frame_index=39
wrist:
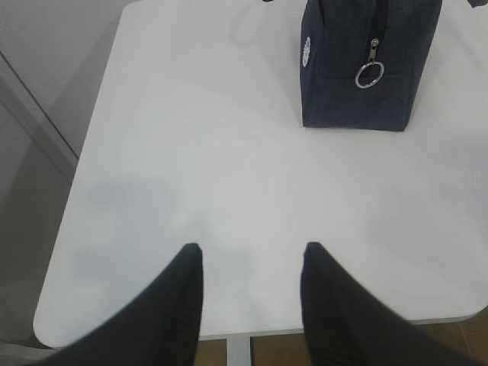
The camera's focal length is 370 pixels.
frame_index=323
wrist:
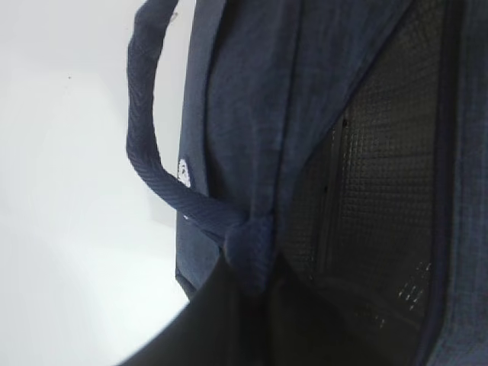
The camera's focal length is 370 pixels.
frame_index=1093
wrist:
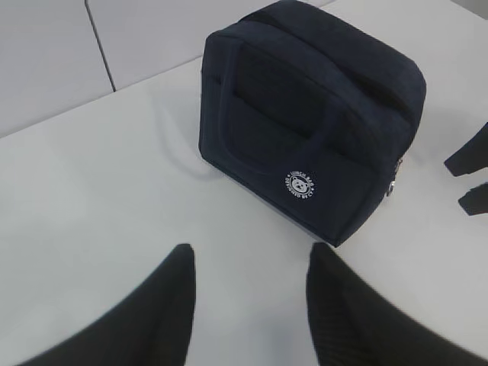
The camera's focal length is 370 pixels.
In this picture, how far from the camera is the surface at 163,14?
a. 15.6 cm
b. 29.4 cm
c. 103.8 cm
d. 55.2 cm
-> d. 55.2 cm
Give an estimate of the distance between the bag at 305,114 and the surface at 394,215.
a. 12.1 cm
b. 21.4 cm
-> b. 21.4 cm
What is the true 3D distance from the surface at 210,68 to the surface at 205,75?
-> 1.5 cm
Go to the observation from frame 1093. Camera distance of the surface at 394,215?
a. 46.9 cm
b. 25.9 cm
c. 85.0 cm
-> a. 46.9 cm
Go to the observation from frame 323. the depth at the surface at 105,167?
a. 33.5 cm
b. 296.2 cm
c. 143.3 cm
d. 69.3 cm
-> a. 33.5 cm
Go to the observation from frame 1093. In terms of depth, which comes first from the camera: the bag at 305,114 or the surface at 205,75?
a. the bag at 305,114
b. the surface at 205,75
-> a. the bag at 305,114
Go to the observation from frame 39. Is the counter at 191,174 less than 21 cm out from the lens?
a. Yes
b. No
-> b. No
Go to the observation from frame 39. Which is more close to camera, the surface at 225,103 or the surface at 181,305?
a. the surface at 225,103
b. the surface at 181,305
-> b. the surface at 181,305
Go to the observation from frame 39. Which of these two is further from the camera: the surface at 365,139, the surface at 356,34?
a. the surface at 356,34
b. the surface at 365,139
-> b. the surface at 365,139
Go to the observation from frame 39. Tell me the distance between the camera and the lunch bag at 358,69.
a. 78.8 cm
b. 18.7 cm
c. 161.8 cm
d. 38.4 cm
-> d. 38.4 cm
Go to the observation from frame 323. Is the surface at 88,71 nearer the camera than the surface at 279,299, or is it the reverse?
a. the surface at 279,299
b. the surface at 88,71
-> a. the surface at 279,299
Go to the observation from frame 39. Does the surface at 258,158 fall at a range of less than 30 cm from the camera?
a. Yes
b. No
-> b. No
